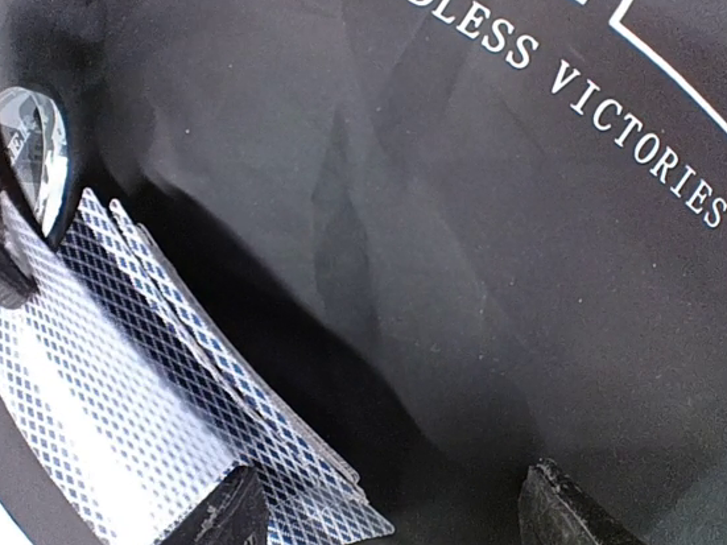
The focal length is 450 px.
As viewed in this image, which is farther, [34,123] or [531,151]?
[34,123]

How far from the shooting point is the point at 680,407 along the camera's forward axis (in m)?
0.082

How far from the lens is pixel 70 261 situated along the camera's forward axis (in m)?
0.096

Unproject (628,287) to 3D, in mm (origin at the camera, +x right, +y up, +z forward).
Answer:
(56, -3, 83)

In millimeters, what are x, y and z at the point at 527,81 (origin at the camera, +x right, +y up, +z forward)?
(34, 40, 85)

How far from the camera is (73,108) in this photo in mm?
113

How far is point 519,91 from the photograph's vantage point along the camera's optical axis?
0.280 ft

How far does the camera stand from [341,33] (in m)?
0.093

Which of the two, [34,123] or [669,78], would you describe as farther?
[34,123]

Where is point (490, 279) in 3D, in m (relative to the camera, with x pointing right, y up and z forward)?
(0.026, -0.001, 0.090)

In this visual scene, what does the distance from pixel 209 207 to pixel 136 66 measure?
1.95 inches

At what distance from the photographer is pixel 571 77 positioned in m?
0.082

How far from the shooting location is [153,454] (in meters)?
0.090

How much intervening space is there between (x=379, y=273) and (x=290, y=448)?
0.136 feet

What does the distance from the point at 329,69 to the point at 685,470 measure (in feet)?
0.418

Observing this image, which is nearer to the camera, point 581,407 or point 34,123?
point 581,407

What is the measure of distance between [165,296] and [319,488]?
5.3 cm

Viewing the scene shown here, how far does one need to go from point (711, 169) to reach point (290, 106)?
0.097 m

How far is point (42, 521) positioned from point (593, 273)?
0.694 ft

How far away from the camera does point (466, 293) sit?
0.091 metres

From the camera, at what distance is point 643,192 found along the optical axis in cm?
8.1
